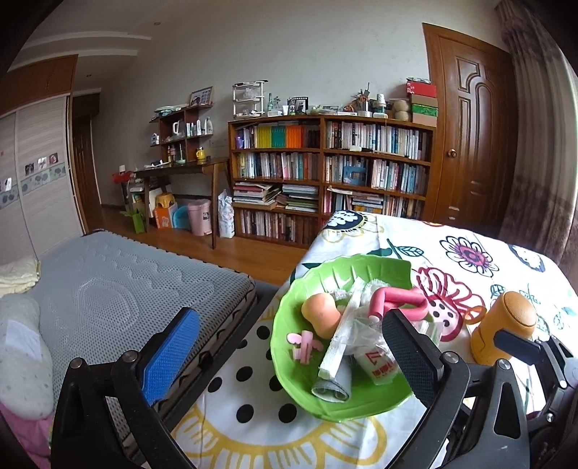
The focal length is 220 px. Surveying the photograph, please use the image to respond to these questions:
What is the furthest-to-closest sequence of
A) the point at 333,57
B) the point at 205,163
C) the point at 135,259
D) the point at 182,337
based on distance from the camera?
the point at 205,163
the point at 333,57
the point at 135,259
the point at 182,337

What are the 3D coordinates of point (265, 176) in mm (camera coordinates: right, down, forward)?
(-200, -567, 1788)

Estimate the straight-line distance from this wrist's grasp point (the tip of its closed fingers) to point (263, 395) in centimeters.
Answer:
11.9

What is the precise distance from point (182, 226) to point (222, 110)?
128.6cm

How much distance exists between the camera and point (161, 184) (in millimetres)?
2357

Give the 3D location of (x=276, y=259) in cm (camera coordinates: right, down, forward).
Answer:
(-10.0, 11.7, 173.2)

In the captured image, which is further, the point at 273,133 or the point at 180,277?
the point at 273,133

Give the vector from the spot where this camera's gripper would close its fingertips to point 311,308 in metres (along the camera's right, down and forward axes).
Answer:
(0.023, 0.034, 0.100)

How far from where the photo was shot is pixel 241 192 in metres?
1.849

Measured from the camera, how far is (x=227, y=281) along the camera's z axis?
2.741 feet

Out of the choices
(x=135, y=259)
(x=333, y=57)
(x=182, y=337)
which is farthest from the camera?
(x=333, y=57)

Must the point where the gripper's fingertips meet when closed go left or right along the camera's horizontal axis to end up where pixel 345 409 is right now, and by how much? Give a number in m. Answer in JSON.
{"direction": "right", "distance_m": 0.046}

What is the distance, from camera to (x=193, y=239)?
204.1 cm

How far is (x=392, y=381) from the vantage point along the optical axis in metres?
0.156

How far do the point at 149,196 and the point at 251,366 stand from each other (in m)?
2.648

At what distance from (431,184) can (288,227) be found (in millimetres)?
1201

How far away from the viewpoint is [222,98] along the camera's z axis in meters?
1.720

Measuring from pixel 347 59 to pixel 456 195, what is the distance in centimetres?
138.3

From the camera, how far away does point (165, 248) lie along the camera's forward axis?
1.870m

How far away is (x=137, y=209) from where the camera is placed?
2.296 m

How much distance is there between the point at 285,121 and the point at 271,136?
6.94 inches

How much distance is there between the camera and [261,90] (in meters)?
1.455

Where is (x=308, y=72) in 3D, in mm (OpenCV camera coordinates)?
(149, -1383, 1386)

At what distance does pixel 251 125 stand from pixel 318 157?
638 millimetres

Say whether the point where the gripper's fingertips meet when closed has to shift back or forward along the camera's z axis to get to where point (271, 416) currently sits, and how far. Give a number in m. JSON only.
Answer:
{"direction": "forward", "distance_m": 0.024}

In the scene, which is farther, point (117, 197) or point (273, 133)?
point (117, 197)
